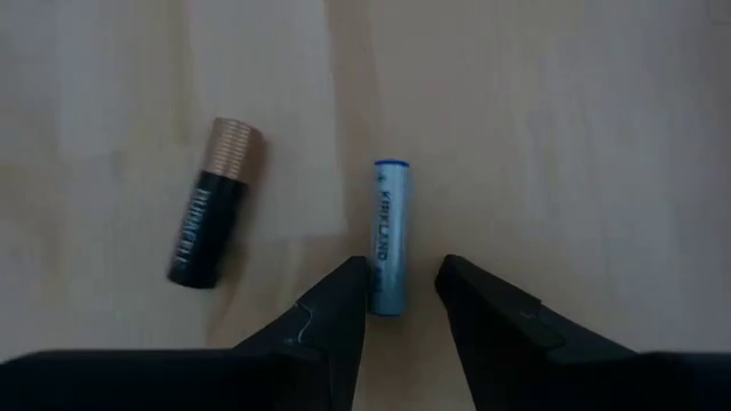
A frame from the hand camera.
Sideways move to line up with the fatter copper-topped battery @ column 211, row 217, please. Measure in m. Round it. For the fatter copper-topped battery @ column 211, row 217: 0.05 m to the left.
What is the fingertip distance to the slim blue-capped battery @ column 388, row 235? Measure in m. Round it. It's 0.02 m.
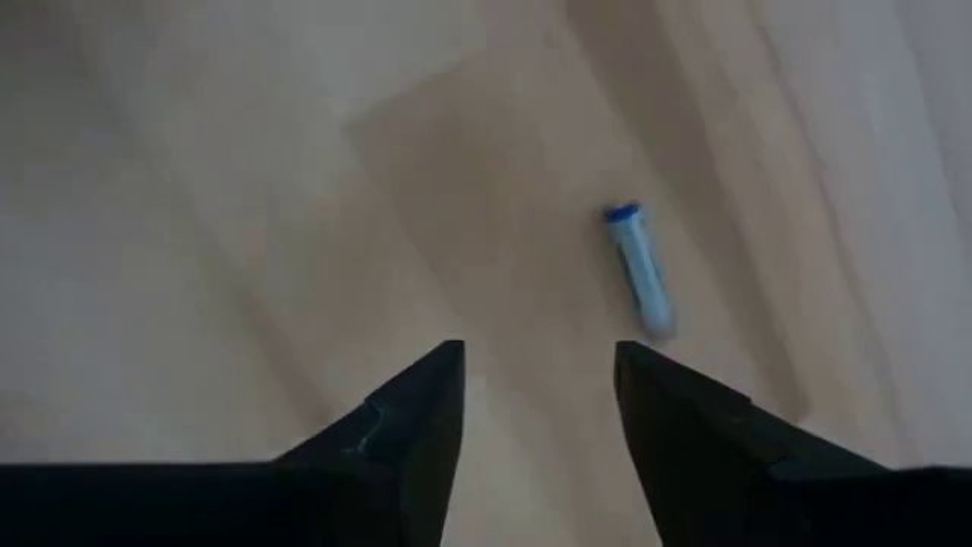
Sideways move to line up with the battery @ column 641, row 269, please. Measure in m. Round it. For the battery @ column 641, row 269: 0.04 m to the right.
